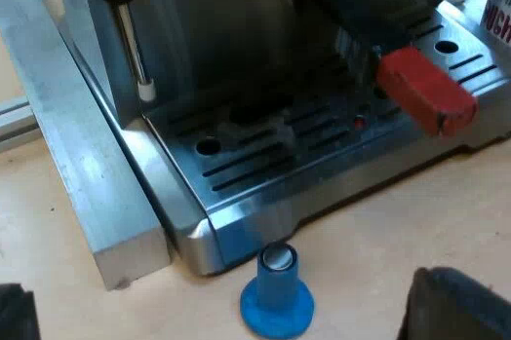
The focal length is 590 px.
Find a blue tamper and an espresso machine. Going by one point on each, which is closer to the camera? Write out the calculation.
Blue tamper: pixel (277, 295), depth ≈ 37.4 cm
Espresso machine: pixel (277, 66), depth ≈ 49.6 cm
Compare the depths: 37.4 < 49.6
Closer: blue tamper
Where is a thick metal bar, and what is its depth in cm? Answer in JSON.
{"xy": [72, 134], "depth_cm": 47.5}
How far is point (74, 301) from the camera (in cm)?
43.5
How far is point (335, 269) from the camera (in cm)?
43.2
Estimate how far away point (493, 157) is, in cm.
48.6
